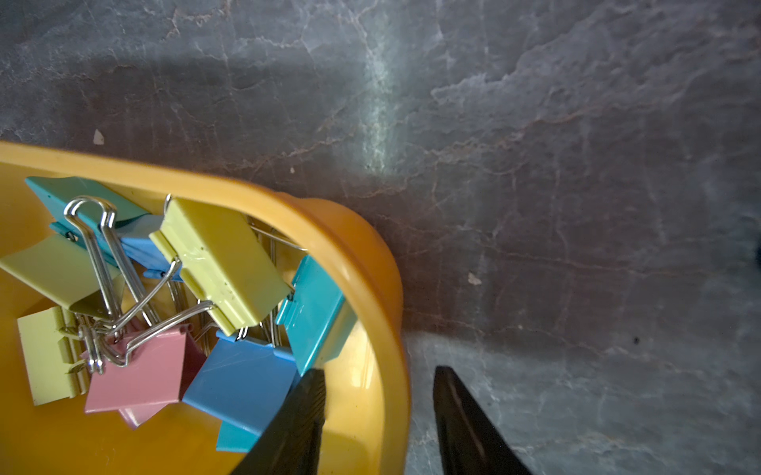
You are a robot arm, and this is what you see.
<question>Right or left: which direction should I push the pink clip seen at (136, 390) to close its gap with the photo's centre line?</question>
<answer>right</answer>
<question>If the pink clip seen at (136, 390) gets towed away from the middle of the image, which side goes first, right or left?</question>
<answer>left</answer>
